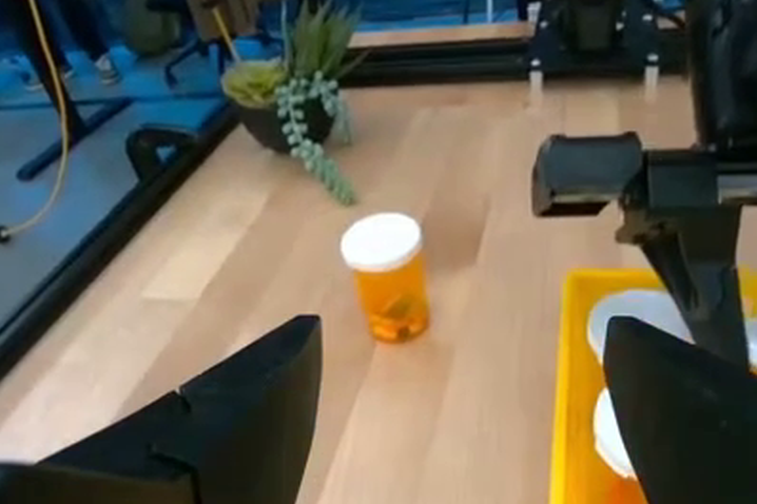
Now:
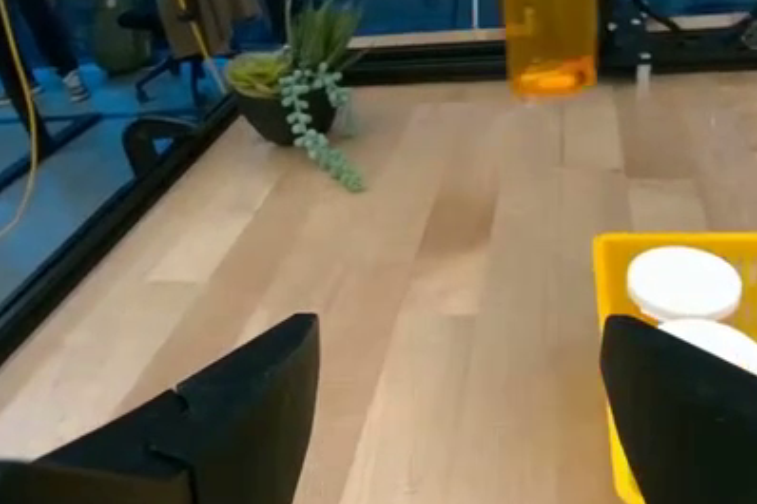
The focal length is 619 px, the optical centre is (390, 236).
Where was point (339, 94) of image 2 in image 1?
[335, 102]
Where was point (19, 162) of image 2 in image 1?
[53, 147]
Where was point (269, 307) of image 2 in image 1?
[254, 327]
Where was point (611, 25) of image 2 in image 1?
[618, 24]
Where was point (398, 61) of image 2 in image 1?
[402, 62]
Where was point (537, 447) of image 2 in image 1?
[499, 486]
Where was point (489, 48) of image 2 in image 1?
[493, 47]
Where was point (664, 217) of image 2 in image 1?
hidden
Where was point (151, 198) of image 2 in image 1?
[151, 209]
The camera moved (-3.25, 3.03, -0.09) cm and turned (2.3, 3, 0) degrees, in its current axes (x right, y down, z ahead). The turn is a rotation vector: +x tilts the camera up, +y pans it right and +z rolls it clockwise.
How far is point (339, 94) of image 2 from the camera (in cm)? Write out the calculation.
In image 1: (335, 102)
Lens distortion: small
With the camera's turn undone = (335, 102) rotated by (-2.3, -3, 0) degrees = (303, 127)
Parallax in x = 303 - 339 = -36 px
Pixels from centre = 303 - 390 = -87 px
Depth = (focal length · move right - pixels from centre · move ahead) / parallax = (619 · (-3.25) - (-87) · (-0.09)) / (-36) = (-2011.75 - 7.83) / (-36) = -2019.58 / (-36) = 56.1 cm
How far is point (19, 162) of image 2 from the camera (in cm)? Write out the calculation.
In image 1: (53, 147)
Lens distortion: small
With the camera's turn undone = (53, 147) rotated by (-2.3, -3, 0) degrees = (12, 170)
Parallax in y = 170 - 162 = 8 px, too small to triangulate
Estimated depth ≈ 285.7 cm
